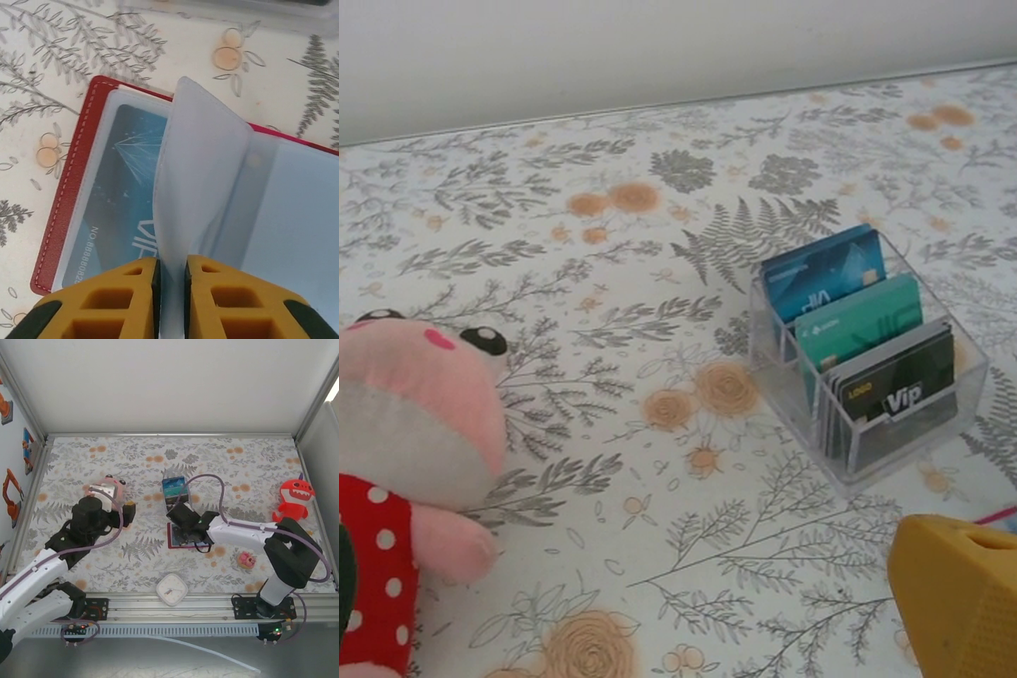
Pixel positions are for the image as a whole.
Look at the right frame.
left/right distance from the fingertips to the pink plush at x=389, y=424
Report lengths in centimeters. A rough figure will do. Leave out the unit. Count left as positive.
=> 10
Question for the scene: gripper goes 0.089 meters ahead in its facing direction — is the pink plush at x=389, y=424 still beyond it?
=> yes
